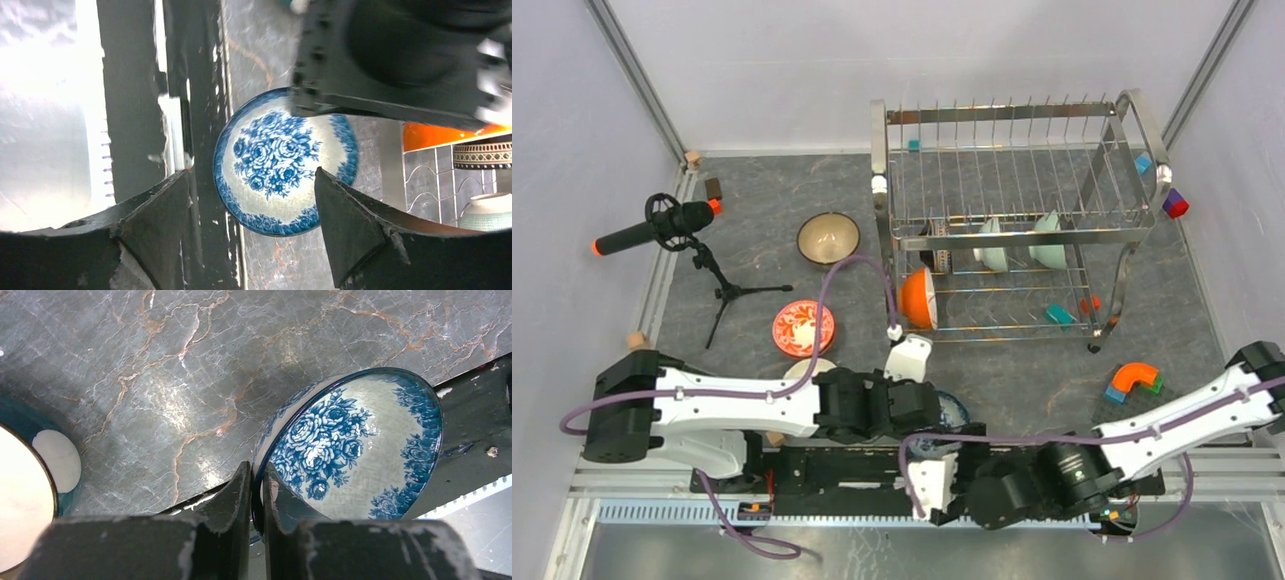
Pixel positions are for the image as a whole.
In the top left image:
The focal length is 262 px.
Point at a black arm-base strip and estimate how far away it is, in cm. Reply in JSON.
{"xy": [132, 91], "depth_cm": 23.2}
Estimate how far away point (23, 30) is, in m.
0.199
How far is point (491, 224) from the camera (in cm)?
35.1
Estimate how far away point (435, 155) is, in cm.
36.8
